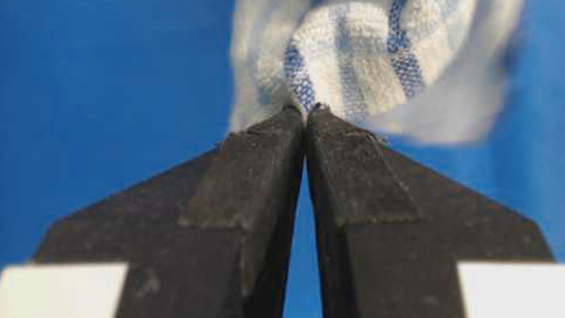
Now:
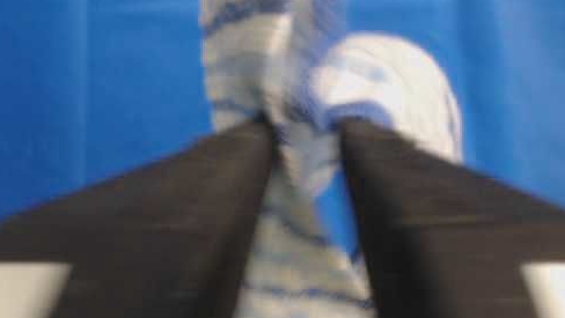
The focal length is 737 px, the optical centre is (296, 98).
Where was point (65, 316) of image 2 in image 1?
on the gripper
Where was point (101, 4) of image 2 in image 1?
out of view
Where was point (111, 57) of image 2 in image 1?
out of view
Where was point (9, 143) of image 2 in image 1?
out of view
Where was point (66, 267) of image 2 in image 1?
on the gripper
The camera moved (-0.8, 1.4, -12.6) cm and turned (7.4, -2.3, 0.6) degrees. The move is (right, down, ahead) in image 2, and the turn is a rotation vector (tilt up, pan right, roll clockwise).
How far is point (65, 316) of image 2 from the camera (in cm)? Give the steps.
Match in image 1: it moves with the camera, so can't triangulate
Estimated depth ≈ 9.6 cm
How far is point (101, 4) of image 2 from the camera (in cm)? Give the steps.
Match in image 1: out of view, so can't triangulate
Estimated depth ≈ 57.4 cm
